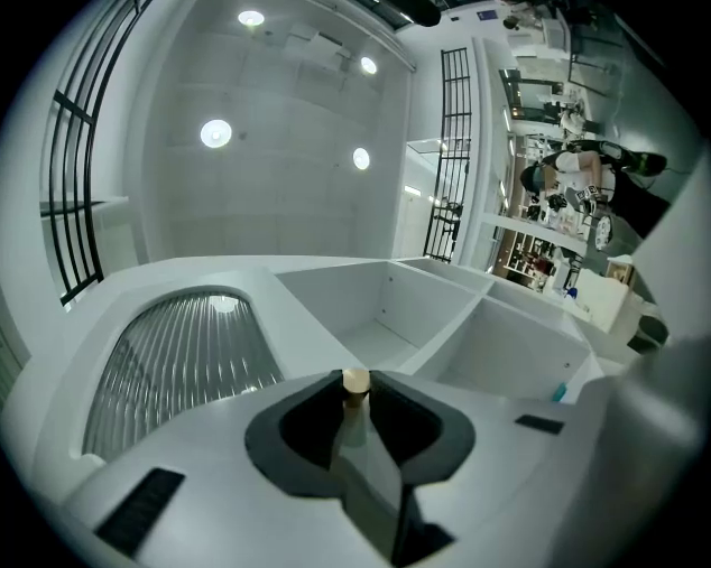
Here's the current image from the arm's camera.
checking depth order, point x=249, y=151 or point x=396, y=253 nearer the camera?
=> point x=249, y=151
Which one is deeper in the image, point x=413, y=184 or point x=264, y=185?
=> point x=413, y=184
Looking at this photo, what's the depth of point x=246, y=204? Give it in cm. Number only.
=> 360
